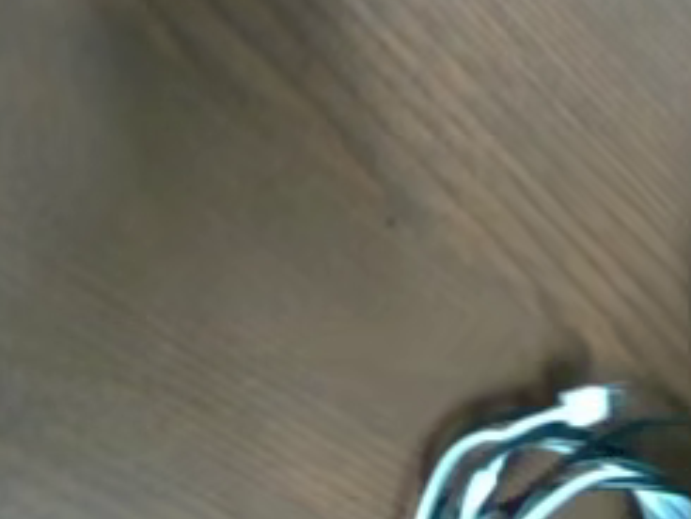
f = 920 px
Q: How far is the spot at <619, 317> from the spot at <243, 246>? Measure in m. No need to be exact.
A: 0.17 m.
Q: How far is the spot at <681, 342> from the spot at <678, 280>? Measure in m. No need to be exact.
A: 0.03 m.
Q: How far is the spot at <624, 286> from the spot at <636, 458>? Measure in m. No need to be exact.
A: 0.08 m.
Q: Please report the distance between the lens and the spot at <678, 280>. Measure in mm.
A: 416 mm.
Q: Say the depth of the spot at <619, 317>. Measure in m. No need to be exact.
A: 0.40 m.
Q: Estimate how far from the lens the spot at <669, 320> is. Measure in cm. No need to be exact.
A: 41 cm.
